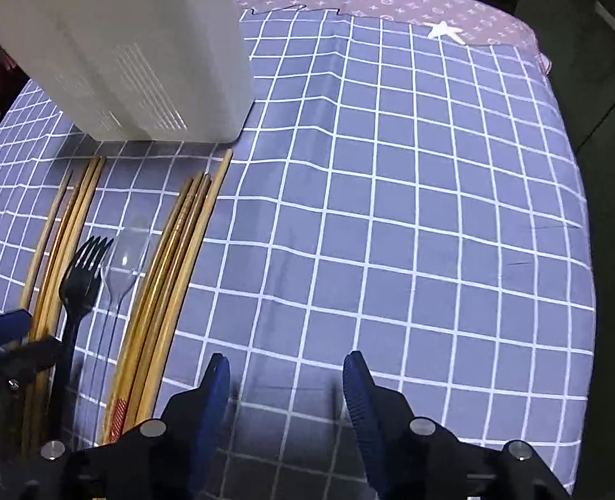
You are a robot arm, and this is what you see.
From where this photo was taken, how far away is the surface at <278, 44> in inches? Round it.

Estimated at 10 inches.

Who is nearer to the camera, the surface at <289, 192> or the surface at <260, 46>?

That's the surface at <289, 192>.

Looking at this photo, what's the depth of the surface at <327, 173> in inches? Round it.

I'd estimate 8 inches.

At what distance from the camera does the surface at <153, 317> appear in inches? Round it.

The camera is 7 inches from the surface at <153, 317>.

